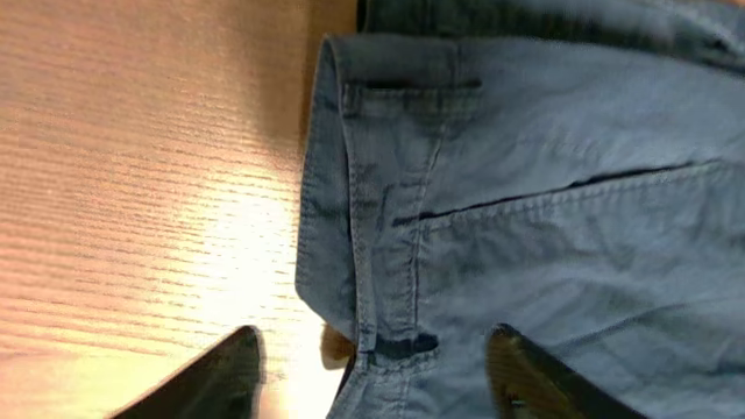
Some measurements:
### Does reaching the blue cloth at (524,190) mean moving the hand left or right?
right

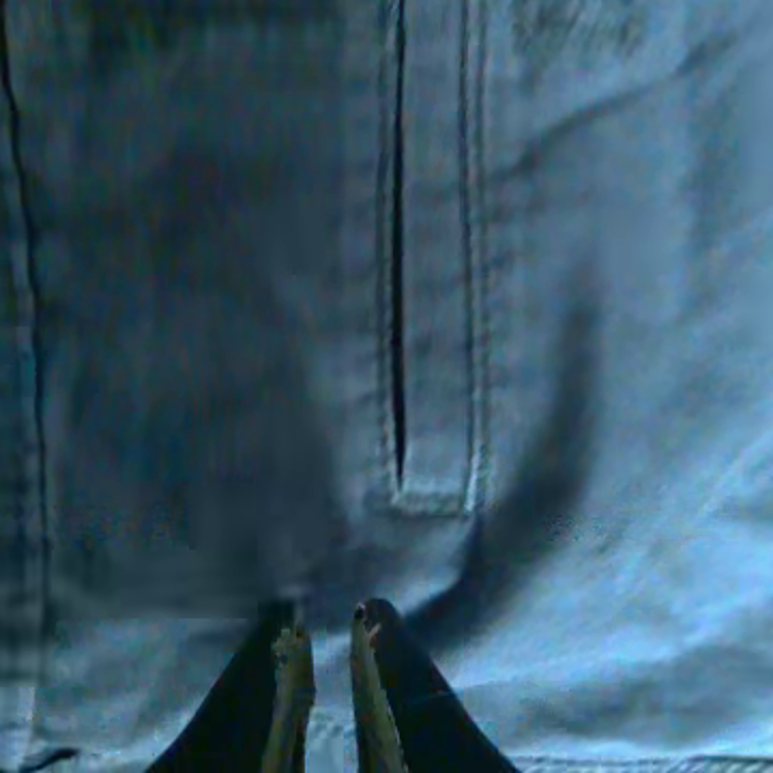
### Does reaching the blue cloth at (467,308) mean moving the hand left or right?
right

